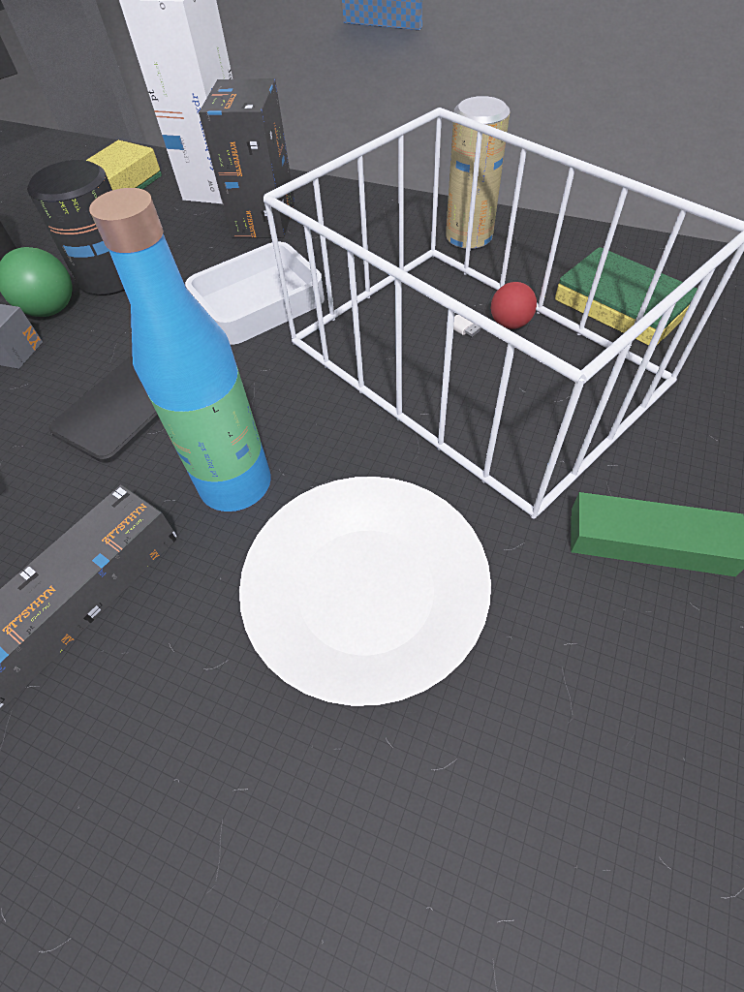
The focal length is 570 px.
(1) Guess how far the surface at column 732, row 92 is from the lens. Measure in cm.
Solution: The surface at column 732, row 92 sits about 217.9 cm away.
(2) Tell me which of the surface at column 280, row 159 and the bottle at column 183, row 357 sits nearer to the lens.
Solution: That would be the bottle at column 183, row 357.
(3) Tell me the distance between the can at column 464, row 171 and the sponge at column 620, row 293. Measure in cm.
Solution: roughly 19.7 cm
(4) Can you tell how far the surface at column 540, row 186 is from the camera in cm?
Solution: The camera is 185.5 cm from the surface at column 540, row 186.
